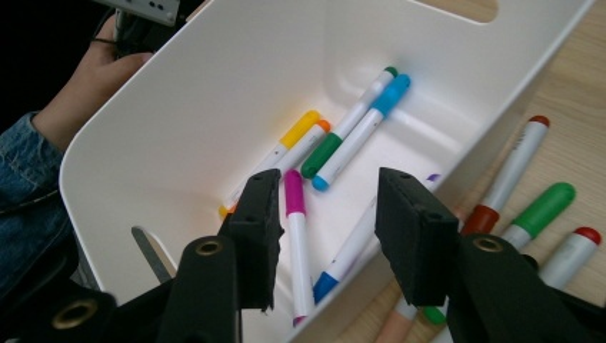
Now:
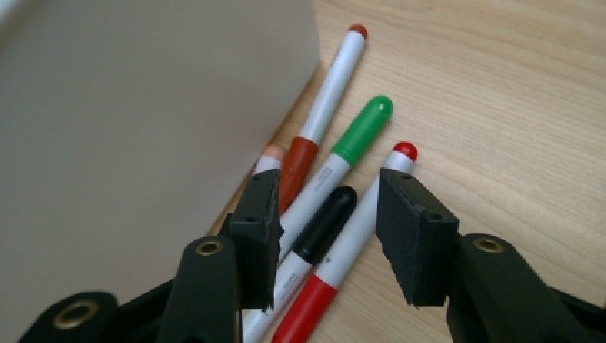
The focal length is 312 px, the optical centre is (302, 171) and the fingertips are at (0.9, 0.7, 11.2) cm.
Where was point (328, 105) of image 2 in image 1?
[510, 181]
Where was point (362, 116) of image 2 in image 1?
[544, 197]
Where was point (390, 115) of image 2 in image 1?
[573, 200]
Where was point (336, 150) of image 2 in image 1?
[518, 223]
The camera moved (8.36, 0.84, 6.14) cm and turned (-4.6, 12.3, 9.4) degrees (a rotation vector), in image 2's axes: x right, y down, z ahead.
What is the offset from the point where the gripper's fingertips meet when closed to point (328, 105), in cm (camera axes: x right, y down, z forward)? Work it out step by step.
In image 1: (510, 181)
Lens distortion: small
Without the rotation = (510, 181) rotated by (4.6, -12.3, -9.4) degrees = (422, 131)
Shift in x = 422 - 328 = 94 px
Pixels from centre = 422 - 302 = 120 px
Depth = (focal length · move right - pixels from centre · move ahead) / shift = (312 · 8.36 - 120 · 6.14) / 94 = (2608.32 - 736.8) / 94 = 1871.52 / 94 = 19.9 cm
Right of the camera = (x - centre x) · depth / focal length = (328 - 302) · 19.9 / 312 = 1.7 cm
Down from the camera = (y - centre y) · depth / focal length = (105 - 171) · 19.9 / 312 = -4.2 cm
From the fingertips = (right, down, depth) - fingertips = (1.7, -4.2, 19.9) - (0.9, 0.7, 11.2) = (0.8, -4.9, 8.7) cm
Is that point where the fingertips would close? no
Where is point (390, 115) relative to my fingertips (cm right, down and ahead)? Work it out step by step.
In image 1: (573, 200)
Lens distortion: small
Without the rotation = (573, 200) rotated by (4.6, -12.3, -9.4) degrees = (472, 139)
Shift in x = 472 - 390 = 82 px
Pixels from centre = 472 - 302 = 170 px
Depth = (focal length · move right - pixels from centre · move ahead) / shift = (312 · 8.36 - 170 · 6.14) / 82 = (2608.32 - 1043.8) / 82 = 1564.52 / 82 = 19.1 cm
Right of the camera = (x - centre x) · depth / focal length = (390 - 302) · 19.1 / 312 = 5.4 cm
Down from the camera = (y - centre y) · depth / focal length = (115 - 171) · 19.1 / 312 = -3.4 cm
From the fingertips = (right, down, depth) - fingertips = (5.4, -3.4, 19.1) - (0.9, 0.7, 11.2) = (4.5, -4.1, 7.9) cm
Is that point where the fingertips would close? no
